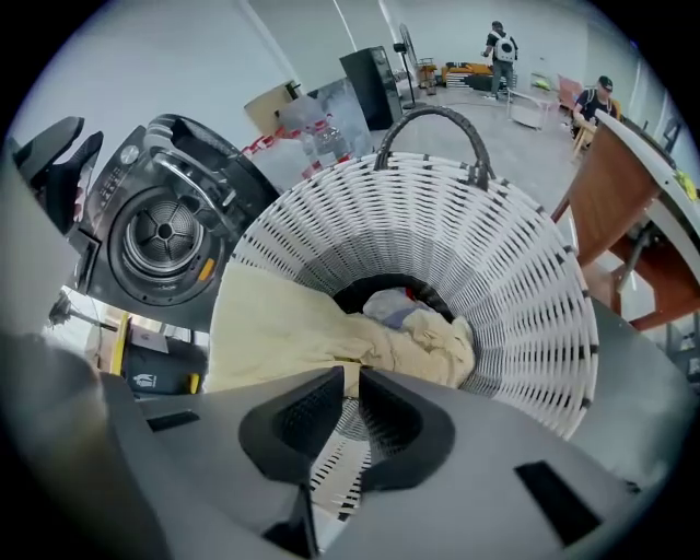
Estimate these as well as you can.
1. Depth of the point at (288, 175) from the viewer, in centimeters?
About 81.2 centimeters.
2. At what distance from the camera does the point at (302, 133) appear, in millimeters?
About 920 millimeters.
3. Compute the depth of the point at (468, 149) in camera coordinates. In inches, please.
About 42.3 inches.
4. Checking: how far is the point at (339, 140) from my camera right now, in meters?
About 0.874 meters.
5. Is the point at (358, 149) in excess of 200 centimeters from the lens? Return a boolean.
False
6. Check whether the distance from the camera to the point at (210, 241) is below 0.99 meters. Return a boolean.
True
